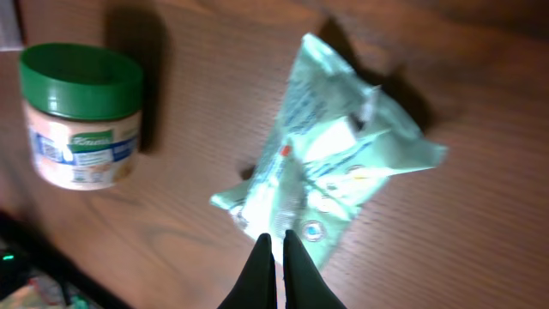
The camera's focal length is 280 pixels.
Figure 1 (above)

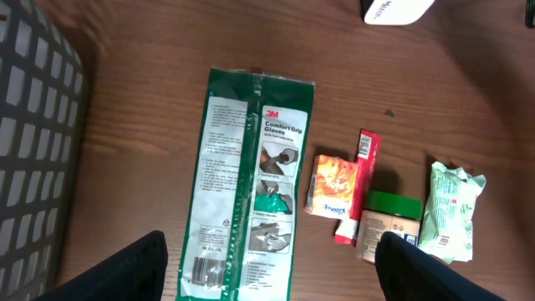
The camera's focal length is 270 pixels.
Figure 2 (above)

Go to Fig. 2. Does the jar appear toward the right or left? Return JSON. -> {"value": "right"}
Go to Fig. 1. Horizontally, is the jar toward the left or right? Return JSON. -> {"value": "left"}
